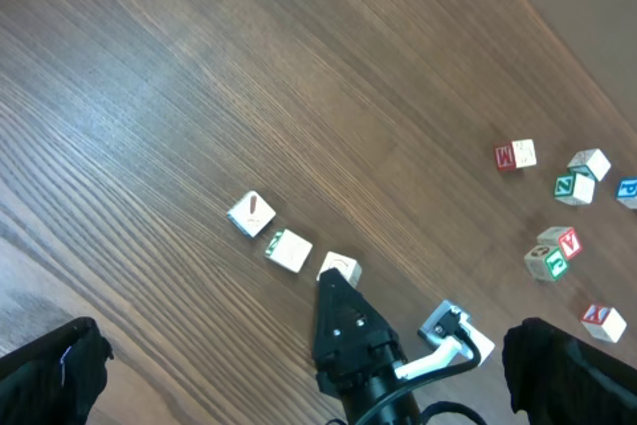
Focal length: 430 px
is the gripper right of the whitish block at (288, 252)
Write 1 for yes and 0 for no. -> 1
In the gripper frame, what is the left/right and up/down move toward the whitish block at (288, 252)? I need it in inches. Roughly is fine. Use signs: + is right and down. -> -1, 6
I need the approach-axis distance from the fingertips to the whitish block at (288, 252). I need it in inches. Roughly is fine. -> 10
